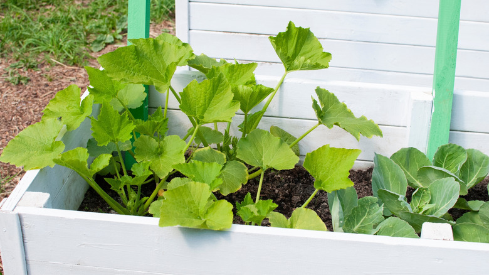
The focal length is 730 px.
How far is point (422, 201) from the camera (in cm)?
184.1
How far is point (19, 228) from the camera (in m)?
1.625
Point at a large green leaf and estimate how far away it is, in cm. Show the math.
Pixel: (146, 62)
Opposite edges: (102, 66), (192, 57)
Apparent span = √((192 - 102)² + (66 - 57)²) = 90 px
Physical span ≈ 23.2 cm
Distance = focal length × physical span / apparent span = 730 × 23.2 / 90 = 188.2 cm
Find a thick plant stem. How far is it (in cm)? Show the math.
Pixel: (269, 100)
Opposite edges: (250, 131), (286, 71)
Apparent span = √((286 - 250)² + (131 - 71)²) = 70 px
Physical span ≈ 19.4 cm
Distance = focal length × physical span / apparent span = 730 × 19.4 / 70 = 202.3 cm
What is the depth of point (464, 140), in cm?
205.5
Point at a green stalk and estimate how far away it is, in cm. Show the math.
Pixel: (190, 118)
Opposite edges: (170, 85), (207, 145)
Apparent span = √((207 - 170)² + (145 - 85)²) = 70 px
Physical span ≈ 18.9 cm
Distance = focal length × physical span / apparent span = 730 × 18.9 / 70 = 197.1 cm
